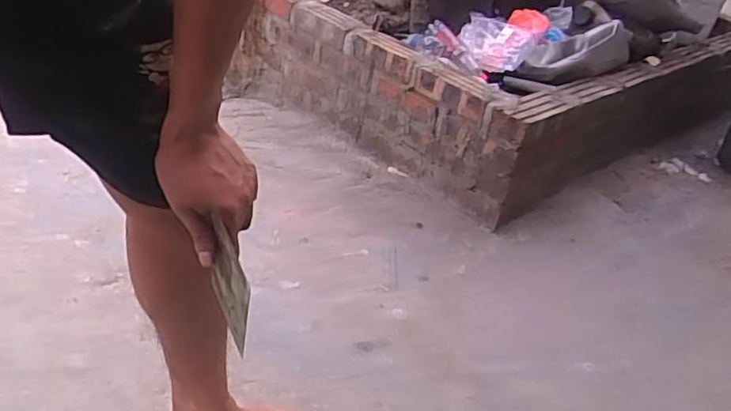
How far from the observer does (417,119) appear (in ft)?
4.670

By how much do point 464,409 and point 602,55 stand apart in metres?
0.930

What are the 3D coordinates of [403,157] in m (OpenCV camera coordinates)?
(0.093, -0.116, 1.482)

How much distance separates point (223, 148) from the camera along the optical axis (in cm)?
57.2

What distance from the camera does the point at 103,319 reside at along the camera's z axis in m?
1.040

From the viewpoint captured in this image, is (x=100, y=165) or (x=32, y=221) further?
(x=32, y=221)

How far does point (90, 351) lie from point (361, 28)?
94.9 centimetres

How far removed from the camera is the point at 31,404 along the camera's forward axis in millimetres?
893

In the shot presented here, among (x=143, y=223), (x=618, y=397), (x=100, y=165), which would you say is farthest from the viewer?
(x=618, y=397)

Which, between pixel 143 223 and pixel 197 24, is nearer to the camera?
pixel 197 24

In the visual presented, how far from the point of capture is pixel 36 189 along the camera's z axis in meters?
1.338

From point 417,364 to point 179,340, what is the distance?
0.460 metres

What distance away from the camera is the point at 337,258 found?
124.8cm

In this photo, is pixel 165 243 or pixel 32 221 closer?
pixel 165 243

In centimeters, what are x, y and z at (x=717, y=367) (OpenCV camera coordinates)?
(63.7, 29.3, 110.4)

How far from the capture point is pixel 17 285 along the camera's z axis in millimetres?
1085

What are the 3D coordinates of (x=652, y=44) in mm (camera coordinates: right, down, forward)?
(793, -445, 1687)

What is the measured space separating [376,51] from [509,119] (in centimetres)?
40.7

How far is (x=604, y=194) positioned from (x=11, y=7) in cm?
139.4

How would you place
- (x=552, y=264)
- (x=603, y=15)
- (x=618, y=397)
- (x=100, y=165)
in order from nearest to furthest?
(x=100, y=165), (x=618, y=397), (x=552, y=264), (x=603, y=15)

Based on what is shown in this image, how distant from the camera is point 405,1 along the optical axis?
1.788 meters

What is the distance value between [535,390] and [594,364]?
14.3 centimetres

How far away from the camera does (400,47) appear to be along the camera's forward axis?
4.692 feet
